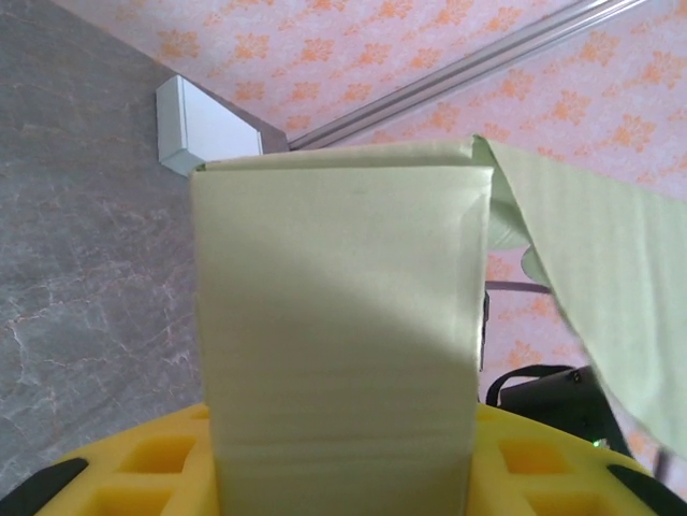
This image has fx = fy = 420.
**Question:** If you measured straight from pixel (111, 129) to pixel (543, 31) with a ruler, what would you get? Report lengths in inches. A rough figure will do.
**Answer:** 25 inches

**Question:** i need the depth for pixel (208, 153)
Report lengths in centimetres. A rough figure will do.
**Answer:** 50 centimetres.

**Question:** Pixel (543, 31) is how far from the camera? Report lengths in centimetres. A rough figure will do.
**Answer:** It's 65 centimetres away.

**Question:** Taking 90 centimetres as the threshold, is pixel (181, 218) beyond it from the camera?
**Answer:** No

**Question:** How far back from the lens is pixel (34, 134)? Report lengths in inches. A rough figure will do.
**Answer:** The depth is 14 inches.

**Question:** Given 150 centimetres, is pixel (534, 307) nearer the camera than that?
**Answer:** Yes

